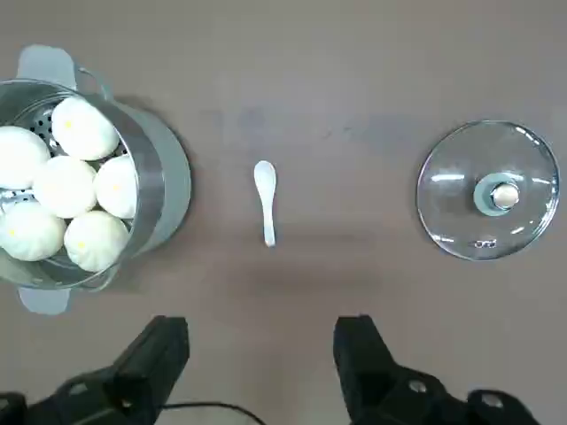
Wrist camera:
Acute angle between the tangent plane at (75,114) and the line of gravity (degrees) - 77 deg
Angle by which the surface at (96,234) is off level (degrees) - 27 deg
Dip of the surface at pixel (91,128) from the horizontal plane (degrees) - 19 deg
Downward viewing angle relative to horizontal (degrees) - 82 deg
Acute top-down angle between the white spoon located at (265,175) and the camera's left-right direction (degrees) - 90 deg
